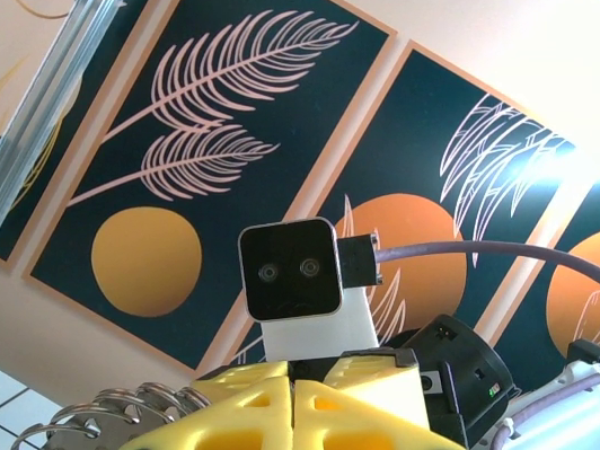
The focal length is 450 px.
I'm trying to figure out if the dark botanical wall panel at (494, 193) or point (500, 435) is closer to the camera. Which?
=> point (500, 435)
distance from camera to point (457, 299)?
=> roughly 71.4 centimeters
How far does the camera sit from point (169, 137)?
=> roughly 69.6 centimeters
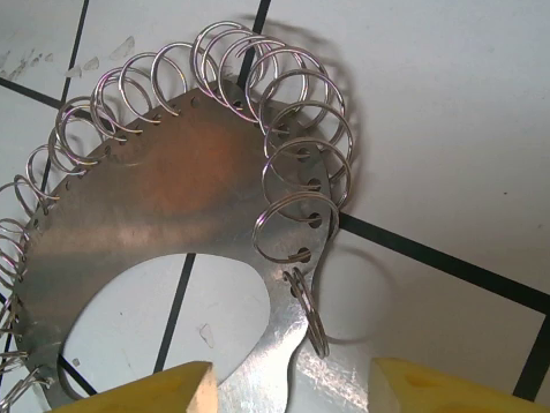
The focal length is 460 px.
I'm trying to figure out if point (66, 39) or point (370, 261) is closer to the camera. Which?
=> point (370, 261)
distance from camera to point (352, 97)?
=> roughly 11.8 centimeters
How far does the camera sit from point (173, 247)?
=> roughly 15.3 centimeters
